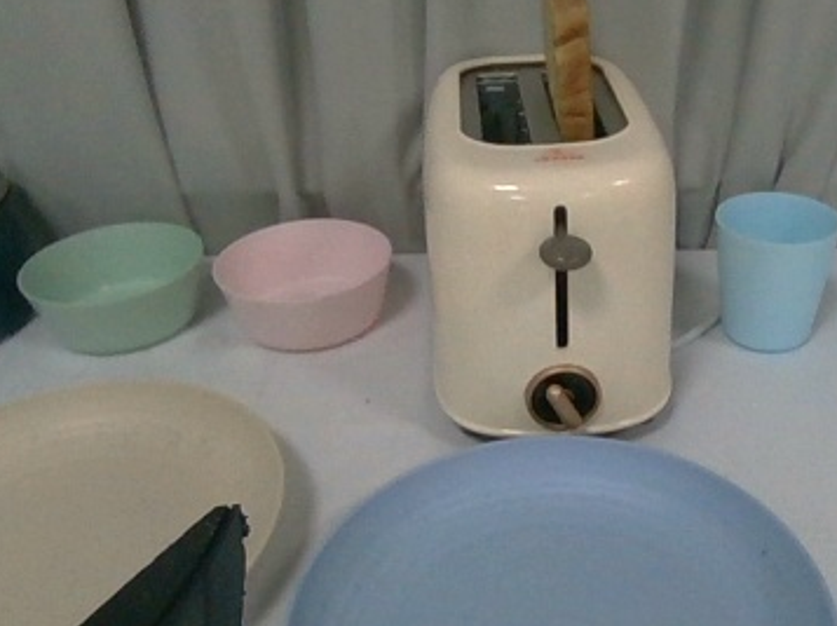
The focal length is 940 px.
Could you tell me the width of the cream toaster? roughly 12.6 cm
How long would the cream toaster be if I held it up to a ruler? close to 18.7 cm
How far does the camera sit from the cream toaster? About 44.6 cm from the camera.
